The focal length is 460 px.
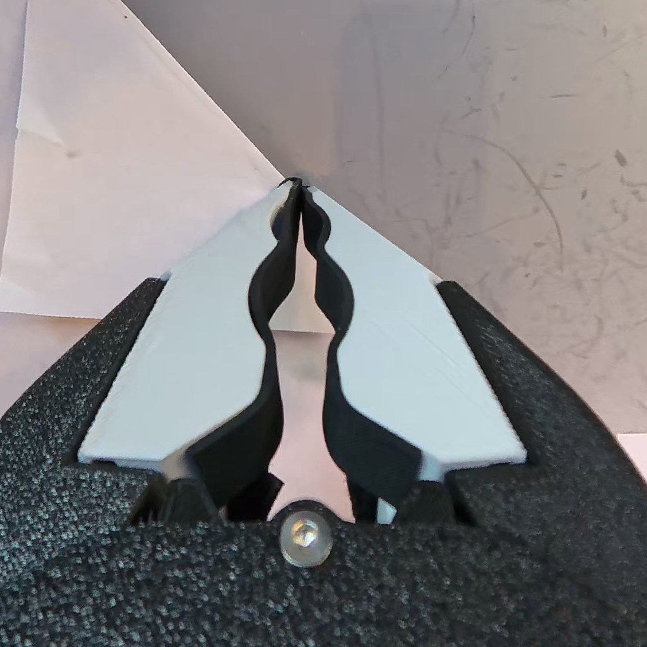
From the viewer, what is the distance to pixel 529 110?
144mm

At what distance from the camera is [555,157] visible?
0.484 ft

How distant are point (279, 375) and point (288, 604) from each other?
11.1 cm

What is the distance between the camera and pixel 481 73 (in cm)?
14.0

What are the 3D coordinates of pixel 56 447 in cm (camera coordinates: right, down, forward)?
(-3.8, 1.6, 6.8)

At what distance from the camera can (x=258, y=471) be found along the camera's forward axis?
0.080m

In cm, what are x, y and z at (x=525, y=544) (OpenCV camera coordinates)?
(2.4, 2.5, 6.2)

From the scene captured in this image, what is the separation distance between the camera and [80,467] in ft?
0.217

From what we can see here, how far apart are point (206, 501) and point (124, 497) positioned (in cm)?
1.1

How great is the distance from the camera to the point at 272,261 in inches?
3.96

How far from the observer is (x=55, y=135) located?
0.140 metres

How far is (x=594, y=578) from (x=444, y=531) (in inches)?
0.68

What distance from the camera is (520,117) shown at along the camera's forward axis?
0.473ft

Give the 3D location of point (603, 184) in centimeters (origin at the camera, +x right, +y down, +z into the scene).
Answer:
(9.2, -4.7, 15.0)

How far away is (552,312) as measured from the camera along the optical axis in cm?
16.0
